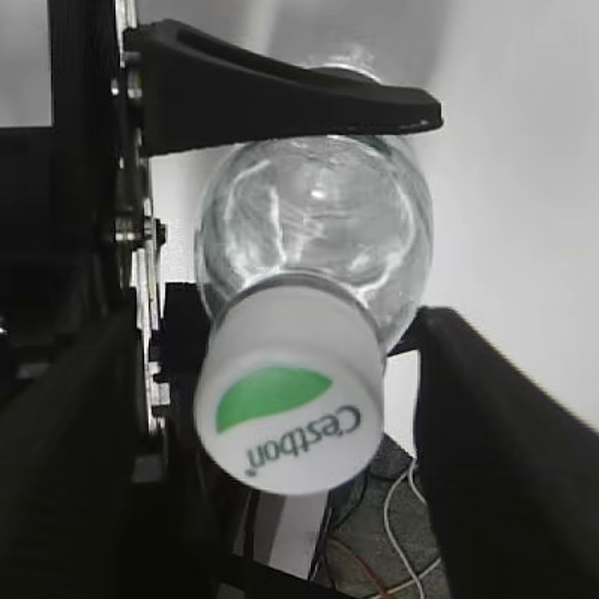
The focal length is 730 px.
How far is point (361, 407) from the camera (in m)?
0.111
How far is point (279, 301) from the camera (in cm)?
12.0
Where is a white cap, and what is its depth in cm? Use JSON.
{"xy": [290, 382], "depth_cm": 11.0}
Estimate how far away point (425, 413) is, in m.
0.110
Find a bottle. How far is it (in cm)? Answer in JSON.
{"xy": [314, 234], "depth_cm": 15.6}
